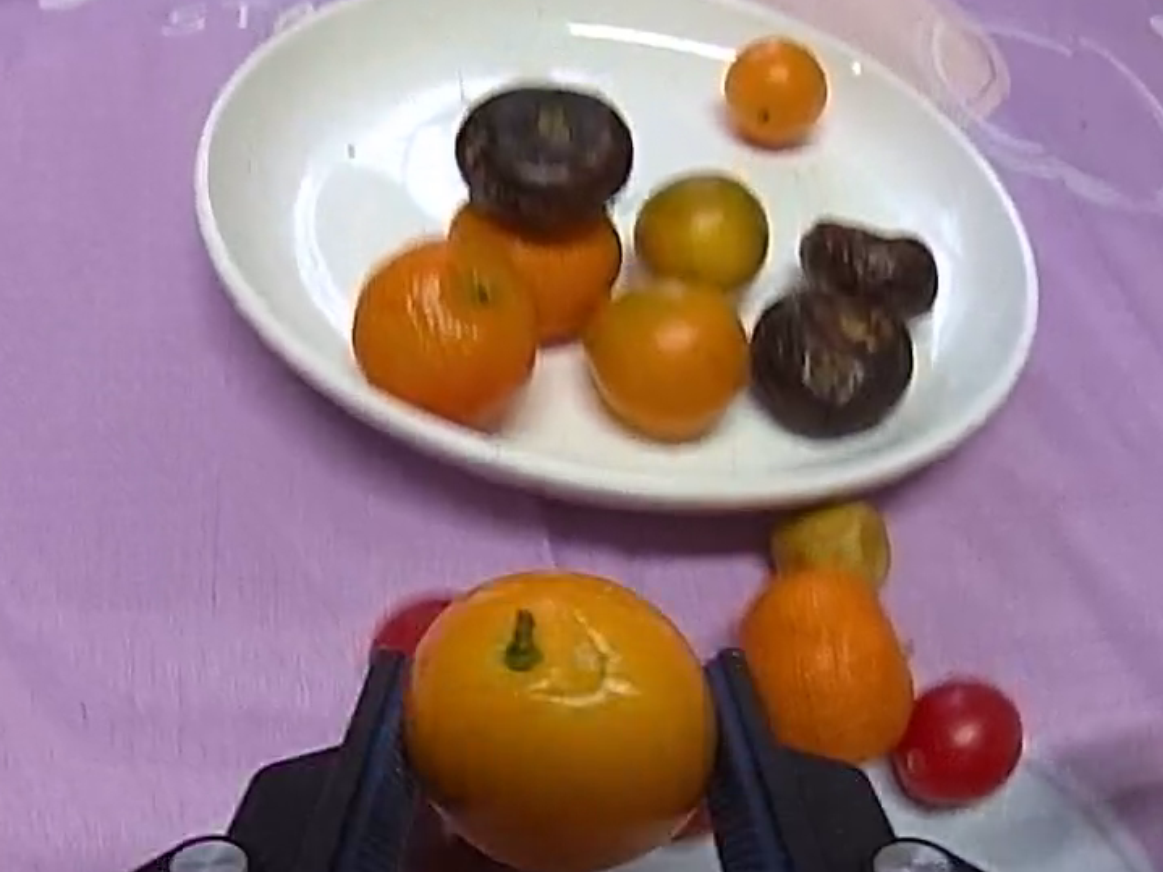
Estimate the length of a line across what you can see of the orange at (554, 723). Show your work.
Physical span ≈ 3.3 cm
Endpoints: (406, 723), (714, 723)
Span in the image = 714 - 406 = 308 px
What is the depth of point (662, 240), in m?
0.267
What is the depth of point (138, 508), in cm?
22.7
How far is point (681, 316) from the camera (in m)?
0.235
